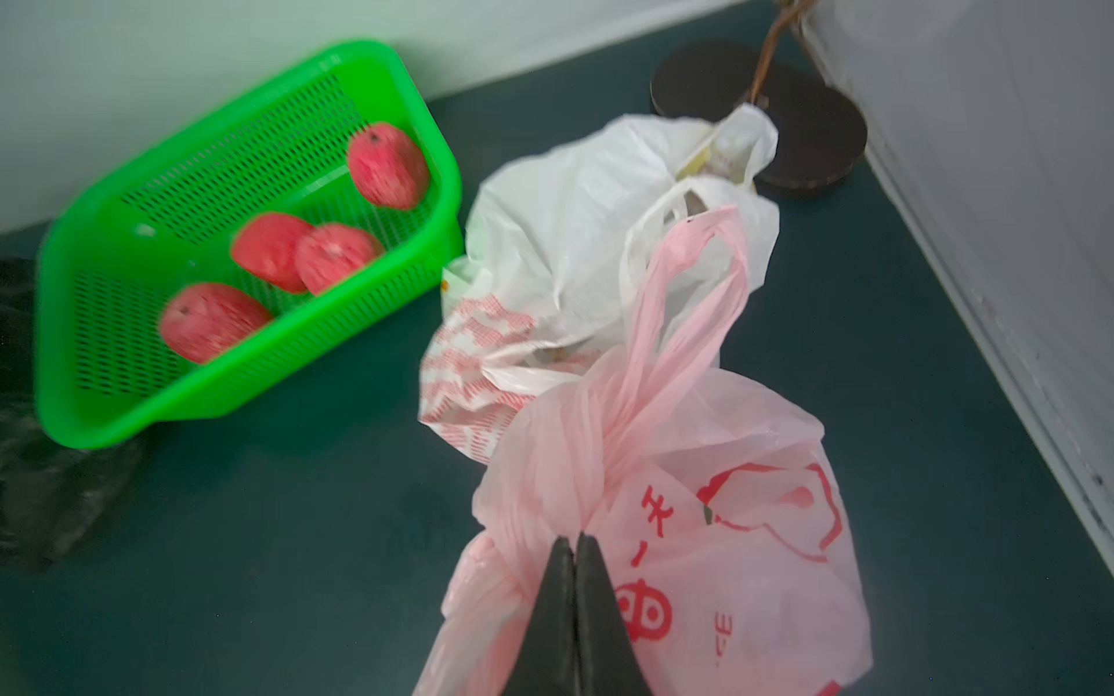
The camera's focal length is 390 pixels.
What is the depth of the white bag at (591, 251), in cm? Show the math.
Real size ≈ 33.5 cm
Edges: (422, 361), (776, 133)
Size in pixels = √((776 - 422)² + (361 - 133)²) = 421 px
Depth = focal length · real size / size in pixels = 390 · 33.5 / 421 = 31.0 cm
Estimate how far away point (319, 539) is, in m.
0.340
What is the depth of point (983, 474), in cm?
28.1
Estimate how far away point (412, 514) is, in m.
0.335
